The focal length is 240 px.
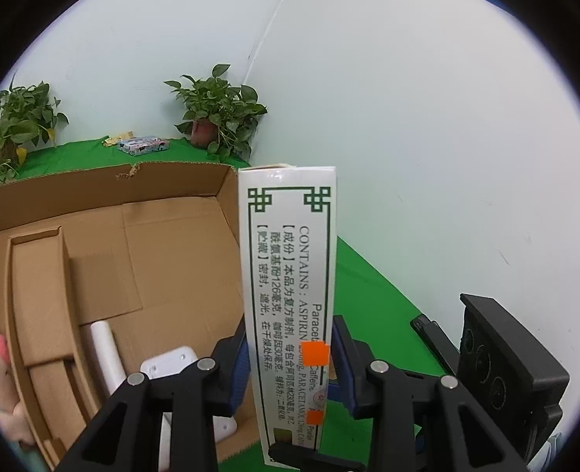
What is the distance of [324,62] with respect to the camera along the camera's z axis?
25.32 inches

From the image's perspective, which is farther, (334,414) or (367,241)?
(367,241)

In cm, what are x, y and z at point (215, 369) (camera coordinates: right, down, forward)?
(-2.6, 4.5, 6.9)

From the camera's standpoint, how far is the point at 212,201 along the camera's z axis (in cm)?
39.0

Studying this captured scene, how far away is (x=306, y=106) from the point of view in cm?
72.8

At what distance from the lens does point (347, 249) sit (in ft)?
2.119

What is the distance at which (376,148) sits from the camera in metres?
0.575

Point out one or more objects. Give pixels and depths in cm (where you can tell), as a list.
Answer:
- white tube (103, 345): 15.8 cm
- open cardboard carton (174, 228): 31.9 cm
- cardboard insert (37, 283)
- small packet (143, 145): 73.3 cm

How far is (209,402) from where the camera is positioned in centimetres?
5.8

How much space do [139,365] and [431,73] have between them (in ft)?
2.560

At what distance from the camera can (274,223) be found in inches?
3.19

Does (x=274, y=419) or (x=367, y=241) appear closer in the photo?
(x=274, y=419)

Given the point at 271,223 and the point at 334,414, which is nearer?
the point at 271,223

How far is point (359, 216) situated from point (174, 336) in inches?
21.56

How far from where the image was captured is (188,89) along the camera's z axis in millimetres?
801

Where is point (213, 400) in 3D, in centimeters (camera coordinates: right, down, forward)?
(-2.5, 5.1, 5.9)

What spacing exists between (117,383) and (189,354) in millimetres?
86

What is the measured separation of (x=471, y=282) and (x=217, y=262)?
532 mm
